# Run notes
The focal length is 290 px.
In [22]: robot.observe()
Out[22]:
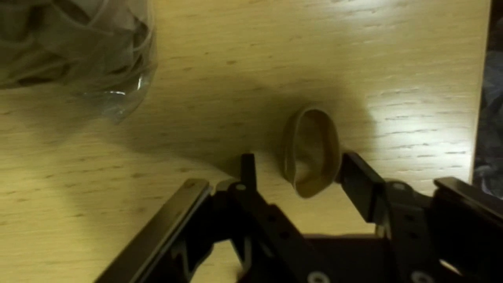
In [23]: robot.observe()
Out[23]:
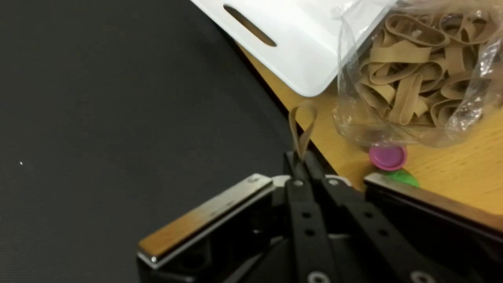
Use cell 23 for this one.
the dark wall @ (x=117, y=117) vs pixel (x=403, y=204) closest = pixel (x=403, y=204)
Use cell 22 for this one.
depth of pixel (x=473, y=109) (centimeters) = 15.1
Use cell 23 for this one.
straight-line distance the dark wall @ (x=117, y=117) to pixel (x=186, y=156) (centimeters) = 11.6
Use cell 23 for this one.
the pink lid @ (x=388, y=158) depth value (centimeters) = 42.3
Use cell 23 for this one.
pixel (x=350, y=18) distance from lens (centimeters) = 26.3
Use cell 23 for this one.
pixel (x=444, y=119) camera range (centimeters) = 28.8
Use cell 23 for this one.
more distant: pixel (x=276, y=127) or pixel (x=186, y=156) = pixel (x=276, y=127)
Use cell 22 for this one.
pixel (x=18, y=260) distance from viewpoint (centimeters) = 20.0
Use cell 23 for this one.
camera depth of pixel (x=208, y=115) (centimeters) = 50.9
